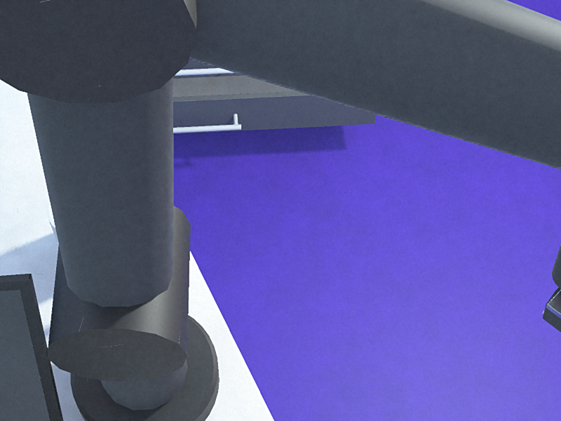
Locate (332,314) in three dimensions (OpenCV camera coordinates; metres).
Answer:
(0.104, 0.210, 1.970)

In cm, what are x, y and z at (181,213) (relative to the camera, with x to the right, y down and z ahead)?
(-7.5, 0.2, 74.5)

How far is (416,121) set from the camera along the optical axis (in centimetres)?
50.4

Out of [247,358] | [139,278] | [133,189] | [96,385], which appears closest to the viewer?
[133,189]

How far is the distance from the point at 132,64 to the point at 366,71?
0.113 m

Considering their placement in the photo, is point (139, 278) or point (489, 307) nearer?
point (139, 278)

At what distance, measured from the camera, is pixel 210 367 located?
2.882 ft

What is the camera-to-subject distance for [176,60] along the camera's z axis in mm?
424

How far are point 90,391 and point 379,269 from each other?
1.220 meters

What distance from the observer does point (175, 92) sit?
2062 millimetres

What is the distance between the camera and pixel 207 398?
86.5 centimetres

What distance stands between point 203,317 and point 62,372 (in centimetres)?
14.0

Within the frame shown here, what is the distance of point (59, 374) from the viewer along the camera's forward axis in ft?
2.984

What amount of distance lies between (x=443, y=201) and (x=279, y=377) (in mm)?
539

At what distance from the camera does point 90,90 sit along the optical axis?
44.1cm

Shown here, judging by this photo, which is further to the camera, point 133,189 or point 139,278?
point 139,278

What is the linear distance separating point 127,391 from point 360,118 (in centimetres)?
127.5

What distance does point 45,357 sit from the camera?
2.555 feet

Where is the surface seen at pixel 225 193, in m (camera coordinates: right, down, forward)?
(-0.119, -0.037, 2.113)

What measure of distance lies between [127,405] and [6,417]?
0.103 metres

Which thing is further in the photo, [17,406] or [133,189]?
[17,406]

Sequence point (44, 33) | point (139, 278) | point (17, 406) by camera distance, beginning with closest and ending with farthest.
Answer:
1. point (44, 33)
2. point (139, 278)
3. point (17, 406)

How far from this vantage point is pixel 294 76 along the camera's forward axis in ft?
1.529
